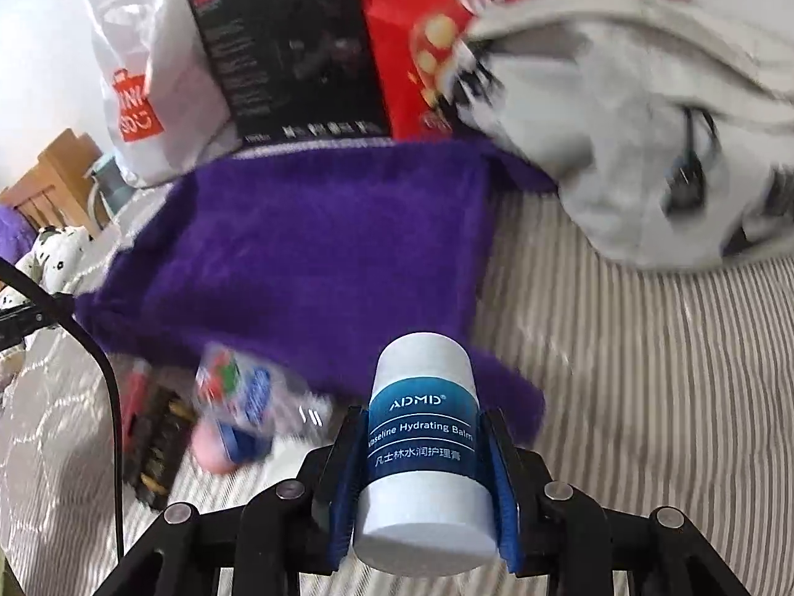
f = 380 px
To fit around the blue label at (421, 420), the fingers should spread 29 millimeters.
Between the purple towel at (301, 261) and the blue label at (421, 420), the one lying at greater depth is the purple towel.
